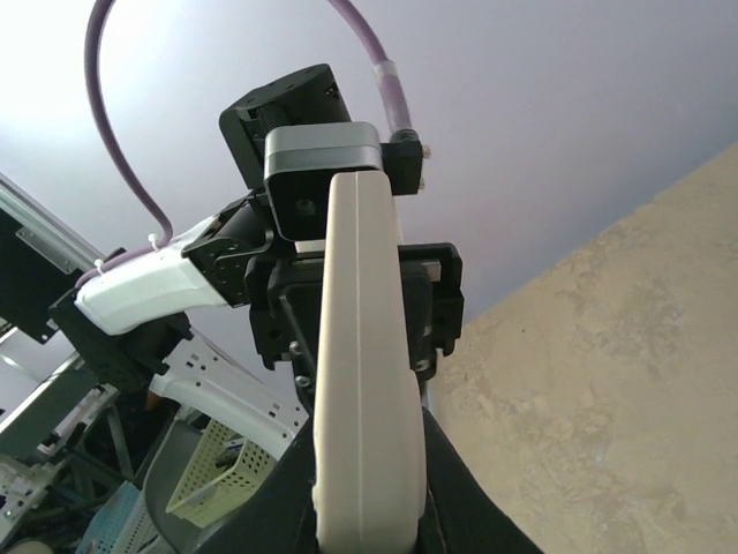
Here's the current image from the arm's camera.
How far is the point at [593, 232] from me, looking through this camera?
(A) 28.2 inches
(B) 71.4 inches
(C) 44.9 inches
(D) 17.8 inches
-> A
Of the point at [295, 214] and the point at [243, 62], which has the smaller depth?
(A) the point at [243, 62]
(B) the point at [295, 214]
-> B
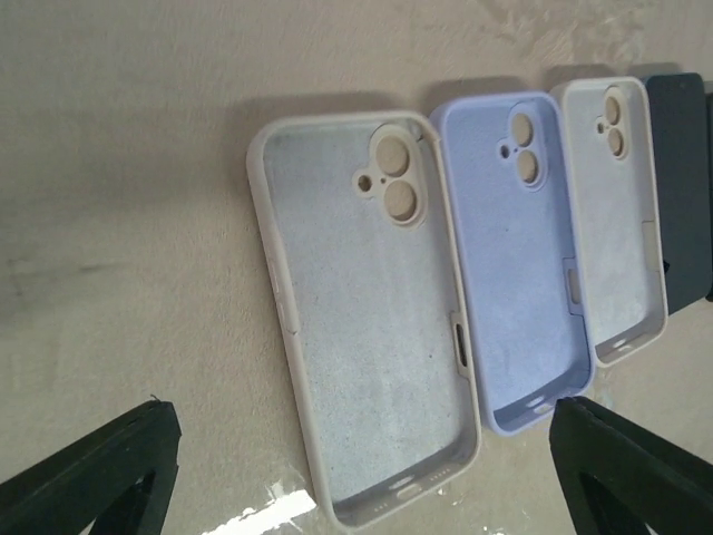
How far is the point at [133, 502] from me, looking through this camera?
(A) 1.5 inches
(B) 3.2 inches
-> B
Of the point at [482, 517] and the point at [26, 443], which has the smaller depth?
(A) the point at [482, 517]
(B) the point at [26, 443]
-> B
